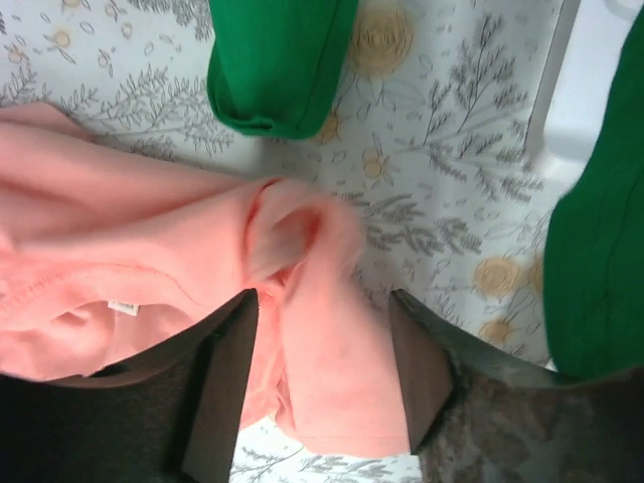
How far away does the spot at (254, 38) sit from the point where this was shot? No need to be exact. 21 cm
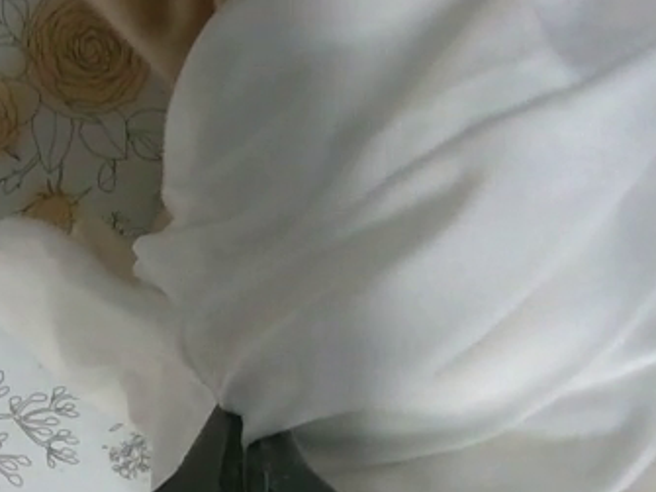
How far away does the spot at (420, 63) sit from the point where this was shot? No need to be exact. 12 cm
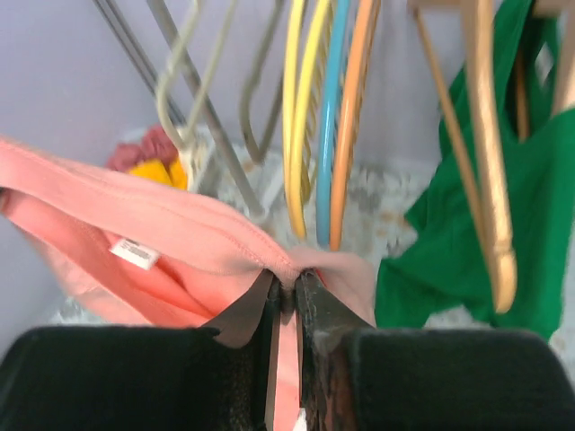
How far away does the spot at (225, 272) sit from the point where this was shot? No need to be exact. 15 cm
